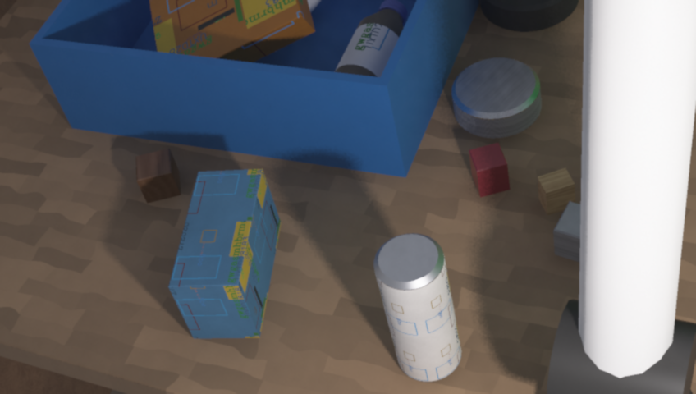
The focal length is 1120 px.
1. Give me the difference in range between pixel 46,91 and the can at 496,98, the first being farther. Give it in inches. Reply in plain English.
My estimate is 7.2 inches.
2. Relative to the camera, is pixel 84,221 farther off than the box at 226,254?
Yep.
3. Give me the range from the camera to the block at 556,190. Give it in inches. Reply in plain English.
Close to 38.7 inches.
